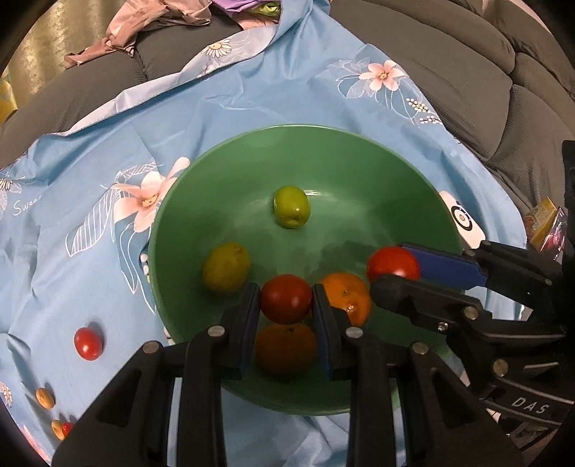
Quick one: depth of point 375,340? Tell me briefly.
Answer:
Point 375,340 is at a depth of 6.9 cm.
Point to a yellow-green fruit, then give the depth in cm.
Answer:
225,272, 15.2 cm
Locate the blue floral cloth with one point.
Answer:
252,101
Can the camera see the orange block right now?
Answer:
No.
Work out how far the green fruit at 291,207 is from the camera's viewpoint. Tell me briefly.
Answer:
Along the camera's viewing axis, the green fruit at 291,207 is 18.9 cm out.
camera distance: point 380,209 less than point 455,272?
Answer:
No.
